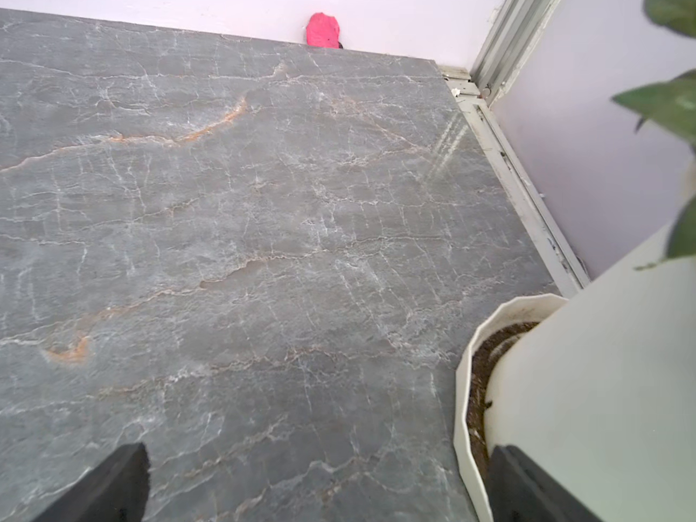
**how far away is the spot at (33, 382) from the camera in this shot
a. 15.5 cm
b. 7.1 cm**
a

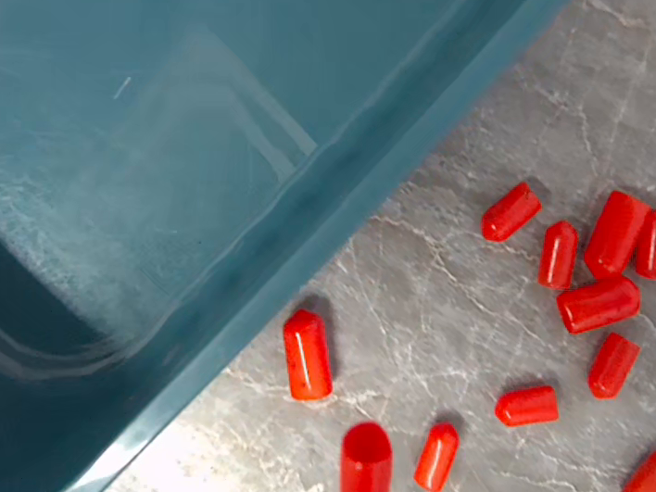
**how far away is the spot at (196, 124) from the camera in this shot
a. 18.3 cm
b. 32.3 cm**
a

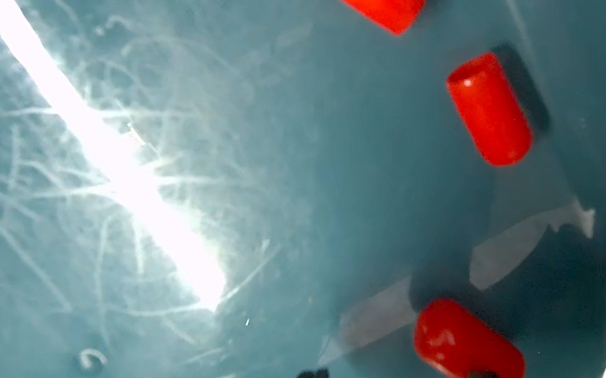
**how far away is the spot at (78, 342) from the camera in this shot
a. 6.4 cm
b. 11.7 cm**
b

